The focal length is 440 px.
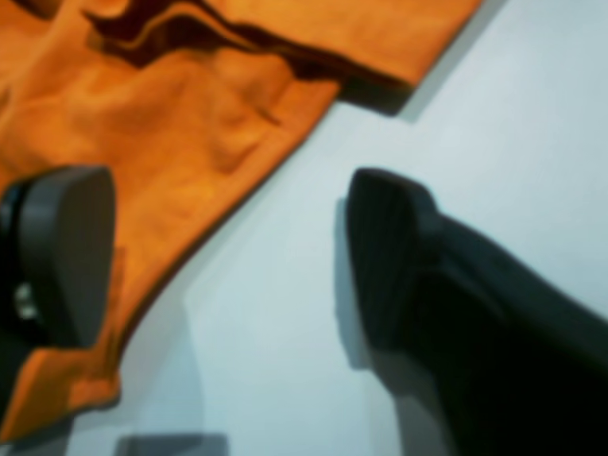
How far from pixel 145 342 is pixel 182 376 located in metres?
0.018

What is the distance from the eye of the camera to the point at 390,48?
124 millimetres

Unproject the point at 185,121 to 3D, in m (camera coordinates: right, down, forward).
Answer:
(-0.041, -0.037, 0.147)

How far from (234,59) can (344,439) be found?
11.6 cm

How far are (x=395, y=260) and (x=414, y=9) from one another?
0.081 metres

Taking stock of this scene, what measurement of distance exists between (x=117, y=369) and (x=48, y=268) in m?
0.081

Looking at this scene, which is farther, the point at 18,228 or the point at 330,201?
the point at 330,201

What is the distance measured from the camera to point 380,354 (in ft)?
0.374

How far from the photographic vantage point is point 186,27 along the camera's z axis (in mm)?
150

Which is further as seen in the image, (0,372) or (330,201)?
(330,201)

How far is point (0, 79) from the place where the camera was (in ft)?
0.584

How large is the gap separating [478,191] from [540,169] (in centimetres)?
1.3

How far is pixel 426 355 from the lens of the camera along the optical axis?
8.2cm

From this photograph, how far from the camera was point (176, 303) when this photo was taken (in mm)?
136

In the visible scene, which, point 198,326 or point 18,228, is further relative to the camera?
point 198,326

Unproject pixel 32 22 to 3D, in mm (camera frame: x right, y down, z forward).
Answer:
(-131, -100, 190)

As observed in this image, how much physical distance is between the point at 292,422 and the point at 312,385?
1.1 centimetres

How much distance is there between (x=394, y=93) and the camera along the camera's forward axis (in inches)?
4.94

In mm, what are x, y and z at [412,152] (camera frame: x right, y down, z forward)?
(27, -20, 120)

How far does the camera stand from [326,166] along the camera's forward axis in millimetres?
129

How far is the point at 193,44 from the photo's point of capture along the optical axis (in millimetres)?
150
